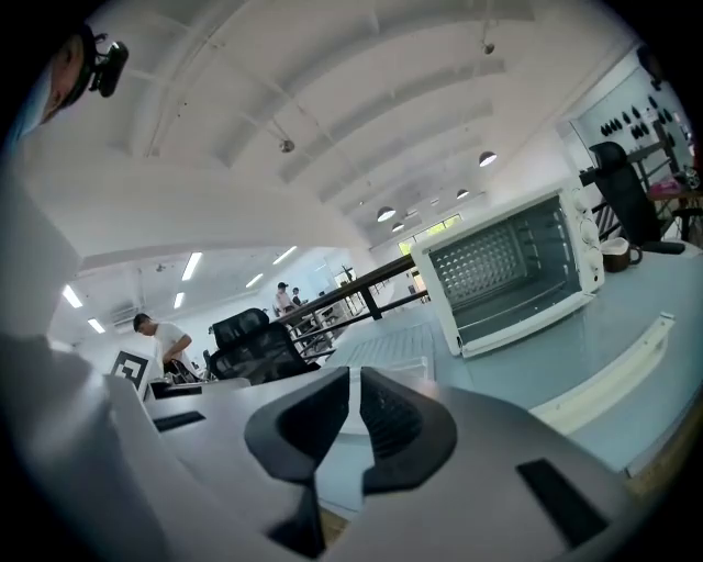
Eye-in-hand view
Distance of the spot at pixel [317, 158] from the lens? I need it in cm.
Roughly 310.1cm.
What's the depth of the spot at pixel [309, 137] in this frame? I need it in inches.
About 98.5in.
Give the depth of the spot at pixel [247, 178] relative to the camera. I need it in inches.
103.6in from the camera.
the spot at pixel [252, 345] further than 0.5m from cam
Yep.
